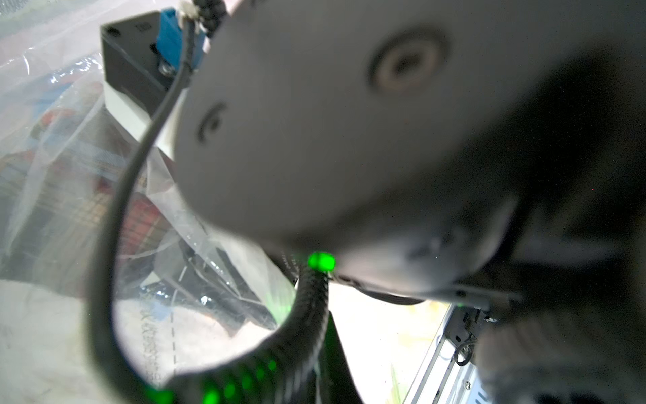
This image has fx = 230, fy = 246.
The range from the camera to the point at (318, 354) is 0.07 m.
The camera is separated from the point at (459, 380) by 0.35 m.
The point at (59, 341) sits 0.24 m from the camera.
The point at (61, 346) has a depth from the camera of 0.24 m.
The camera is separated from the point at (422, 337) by 0.35 m.
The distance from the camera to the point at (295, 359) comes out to 0.06 m.
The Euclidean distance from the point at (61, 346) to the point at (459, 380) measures 0.51 m.
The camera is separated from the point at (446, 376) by 0.34 m.
